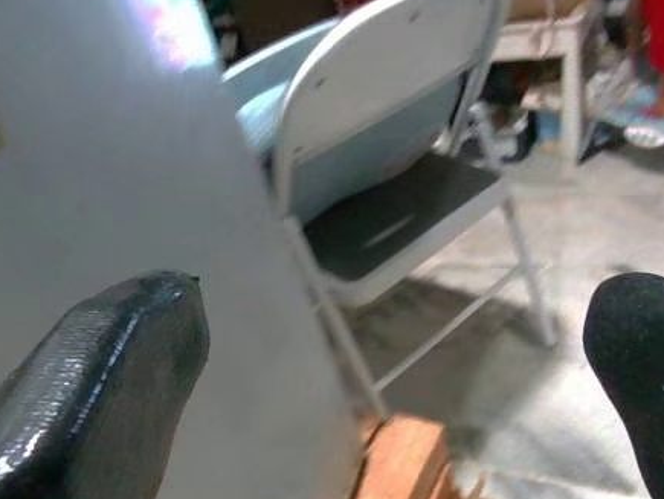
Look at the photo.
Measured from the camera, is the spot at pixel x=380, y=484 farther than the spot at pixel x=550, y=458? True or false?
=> False
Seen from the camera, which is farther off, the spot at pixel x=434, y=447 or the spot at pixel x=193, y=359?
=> The spot at pixel x=434, y=447, I'd say.
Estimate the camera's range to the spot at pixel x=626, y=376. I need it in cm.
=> 9.1 centimetres from the camera.
